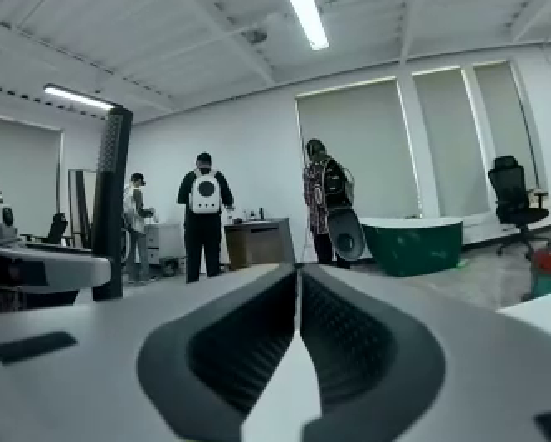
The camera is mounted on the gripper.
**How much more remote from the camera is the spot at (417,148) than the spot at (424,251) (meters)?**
The depth of the spot at (417,148) exceeds that of the spot at (424,251) by 0.39 m.

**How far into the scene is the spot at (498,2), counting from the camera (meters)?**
Relative to the camera, the spot at (498,2) sits at a depth of 1.40 m.

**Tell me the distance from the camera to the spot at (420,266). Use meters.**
The camera is separated from the spot at (420,266) by 2.56 m.

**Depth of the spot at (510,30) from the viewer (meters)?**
In camera coordinates, the spot at (510,30) has a depth of 1.81 m.

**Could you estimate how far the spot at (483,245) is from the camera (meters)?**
The spot at (483,245) lies at roughly 2.75 m from the camera.

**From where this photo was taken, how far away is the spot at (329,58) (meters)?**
The distance from the camera to the spot at (329,58) is 2.81 m.

